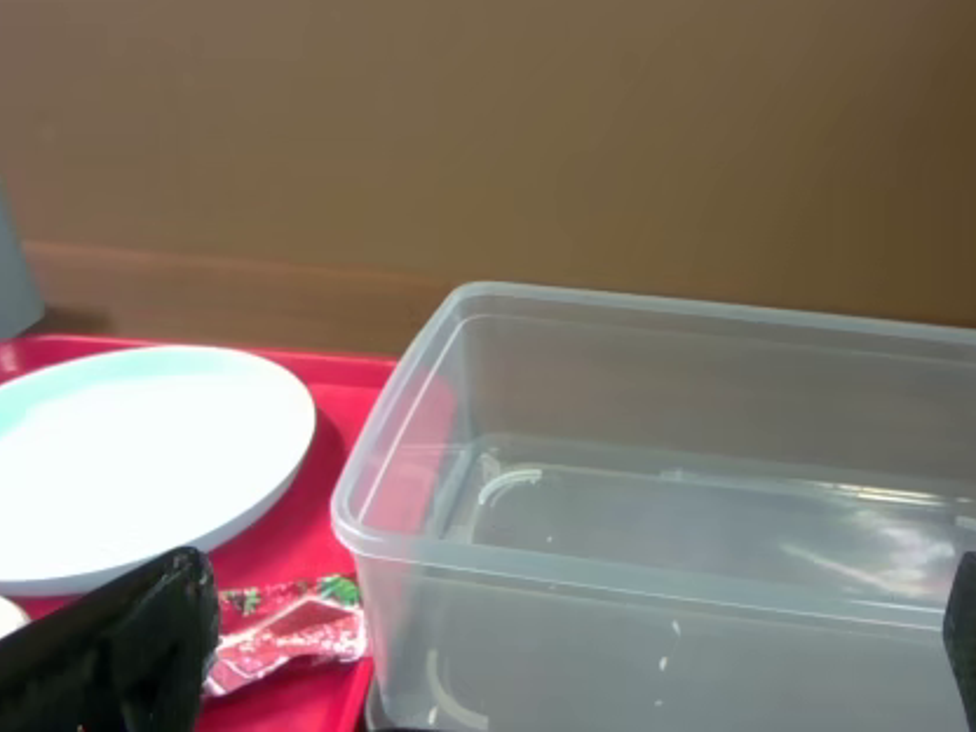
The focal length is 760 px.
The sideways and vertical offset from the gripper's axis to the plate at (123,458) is 234 mm to the left and 157 mm down.
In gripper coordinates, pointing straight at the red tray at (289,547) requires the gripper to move down.
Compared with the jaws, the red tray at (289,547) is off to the left.
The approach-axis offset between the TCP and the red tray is 193 mm.
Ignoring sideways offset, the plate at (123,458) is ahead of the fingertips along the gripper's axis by 242 mm.
